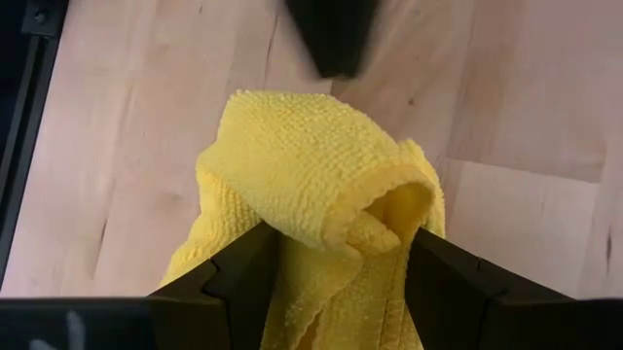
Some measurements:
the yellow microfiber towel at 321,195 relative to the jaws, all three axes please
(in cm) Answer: 0.8 left, 2.5 up, 2.7 back
